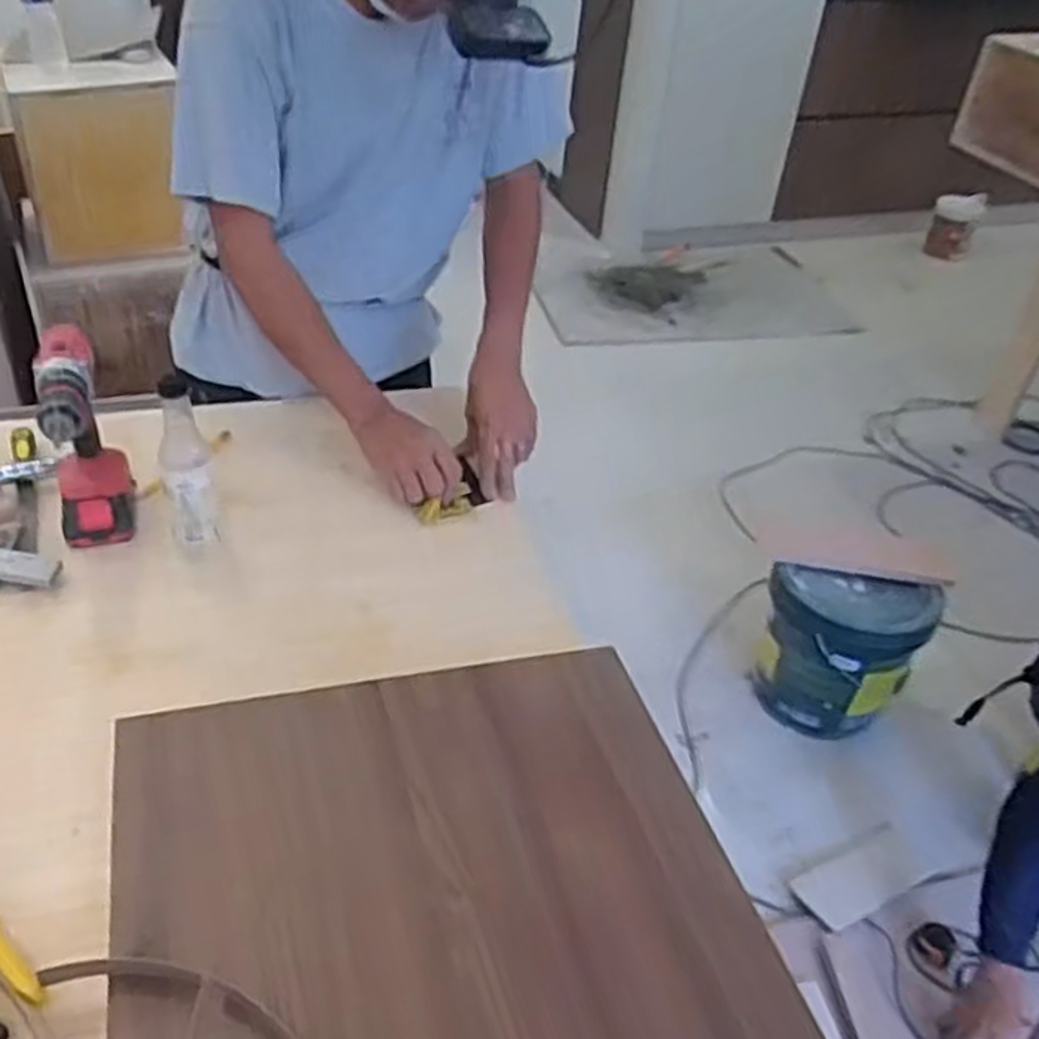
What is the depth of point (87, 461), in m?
0.97
